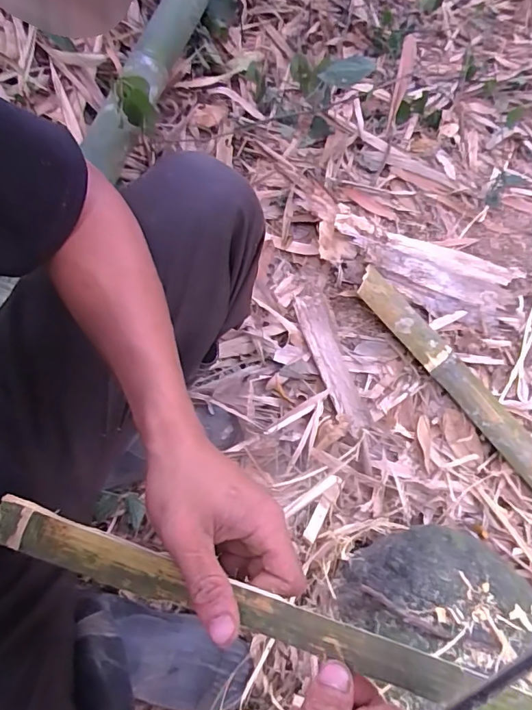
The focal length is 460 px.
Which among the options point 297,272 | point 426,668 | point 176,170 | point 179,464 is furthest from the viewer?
point 297,272

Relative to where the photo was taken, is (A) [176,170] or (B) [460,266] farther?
(B) [460,266]

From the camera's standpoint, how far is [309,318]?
0.892 metres

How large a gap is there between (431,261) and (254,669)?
0.779 meters

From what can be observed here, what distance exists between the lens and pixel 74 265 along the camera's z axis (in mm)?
353

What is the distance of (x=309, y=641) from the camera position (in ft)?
0.830

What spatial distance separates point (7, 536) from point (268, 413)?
502mm

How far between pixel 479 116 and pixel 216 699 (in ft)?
4.365

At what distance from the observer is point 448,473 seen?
835mm

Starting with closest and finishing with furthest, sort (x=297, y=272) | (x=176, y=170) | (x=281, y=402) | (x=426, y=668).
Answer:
(x=426, y=668) < (x=176, y=170) < (x=281, y=402) < (x=297, y=272)

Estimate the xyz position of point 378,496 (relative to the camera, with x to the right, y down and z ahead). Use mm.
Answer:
(186, 230, 755)

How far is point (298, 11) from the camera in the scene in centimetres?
108.2

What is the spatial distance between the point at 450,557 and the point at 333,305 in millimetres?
508

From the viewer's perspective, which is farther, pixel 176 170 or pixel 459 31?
pixel 459 31

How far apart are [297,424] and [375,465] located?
15.0 cm

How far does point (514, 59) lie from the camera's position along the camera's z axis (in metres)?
1.201

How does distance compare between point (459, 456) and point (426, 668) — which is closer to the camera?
point (426, 668)

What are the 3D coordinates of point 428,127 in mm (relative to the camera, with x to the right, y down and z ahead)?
(395, -551, 1102)

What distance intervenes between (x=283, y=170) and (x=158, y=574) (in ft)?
2.945

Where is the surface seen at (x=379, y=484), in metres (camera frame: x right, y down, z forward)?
(0.186, 0.211, 0.754)

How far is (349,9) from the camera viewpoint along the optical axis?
1.164m

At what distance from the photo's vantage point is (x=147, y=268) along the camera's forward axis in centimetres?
36.8

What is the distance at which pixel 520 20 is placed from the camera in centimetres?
122.5
